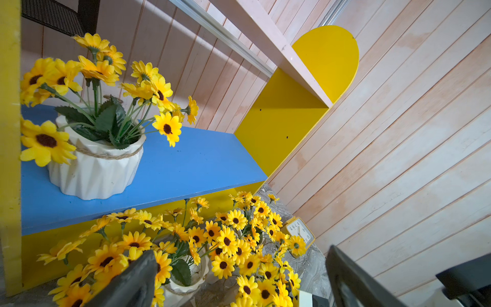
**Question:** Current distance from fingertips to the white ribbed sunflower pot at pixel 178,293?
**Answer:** Roughly 23.7 centimetres.

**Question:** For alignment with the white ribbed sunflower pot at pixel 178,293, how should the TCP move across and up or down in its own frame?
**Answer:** Left 9.5 centimetres and down 20.1 centimetres.

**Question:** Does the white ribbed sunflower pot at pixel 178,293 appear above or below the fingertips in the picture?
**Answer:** Below.

